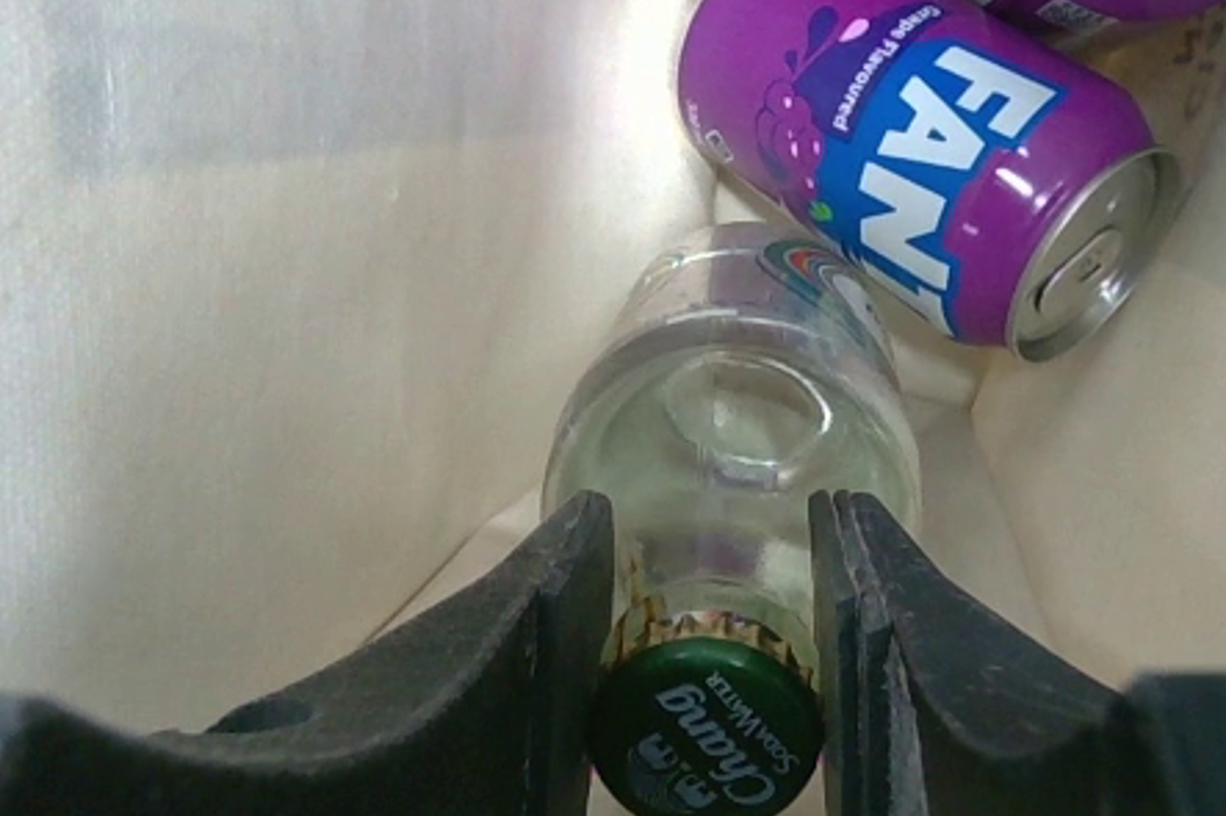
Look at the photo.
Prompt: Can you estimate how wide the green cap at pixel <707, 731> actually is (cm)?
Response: 2.5cm

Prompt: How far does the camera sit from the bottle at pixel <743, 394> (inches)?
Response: 6.5in

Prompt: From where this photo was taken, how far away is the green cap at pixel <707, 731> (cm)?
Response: 11.9cm

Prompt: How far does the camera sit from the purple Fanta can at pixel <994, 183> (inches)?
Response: 8.1in

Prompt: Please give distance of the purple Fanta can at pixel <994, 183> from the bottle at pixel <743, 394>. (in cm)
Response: 7.2cm

